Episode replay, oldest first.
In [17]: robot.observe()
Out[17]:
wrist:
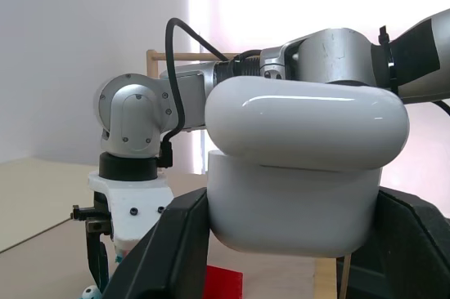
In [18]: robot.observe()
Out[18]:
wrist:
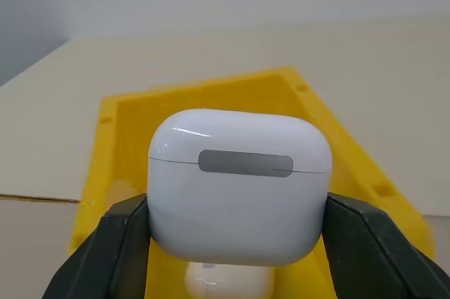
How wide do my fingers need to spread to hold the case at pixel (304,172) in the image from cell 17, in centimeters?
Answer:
I'd put it at 5 cm.
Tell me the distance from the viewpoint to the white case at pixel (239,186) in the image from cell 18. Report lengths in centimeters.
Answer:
Around 9 cm.
